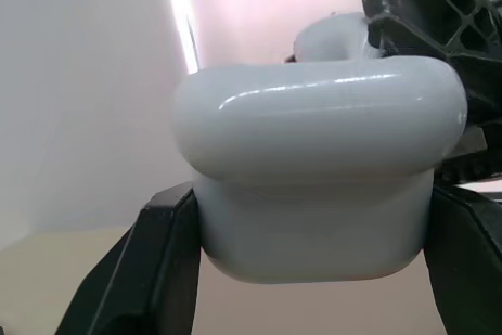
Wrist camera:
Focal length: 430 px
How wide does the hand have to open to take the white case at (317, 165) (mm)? 45 millimeters.
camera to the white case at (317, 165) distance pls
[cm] 7.1 centimeters.
